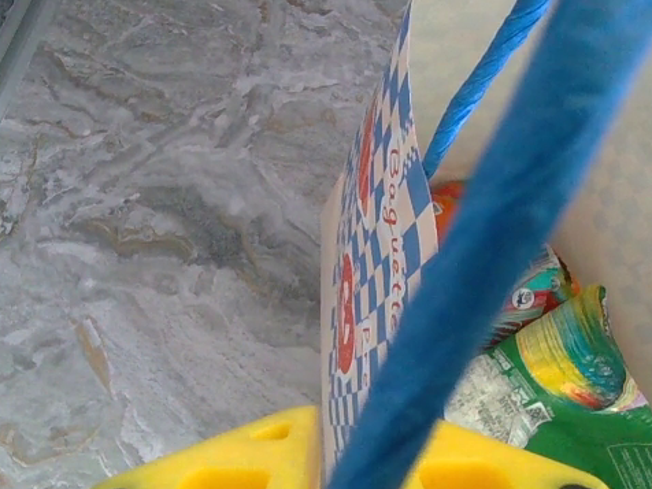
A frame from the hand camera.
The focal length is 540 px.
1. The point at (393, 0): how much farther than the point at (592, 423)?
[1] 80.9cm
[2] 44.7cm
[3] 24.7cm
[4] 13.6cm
3
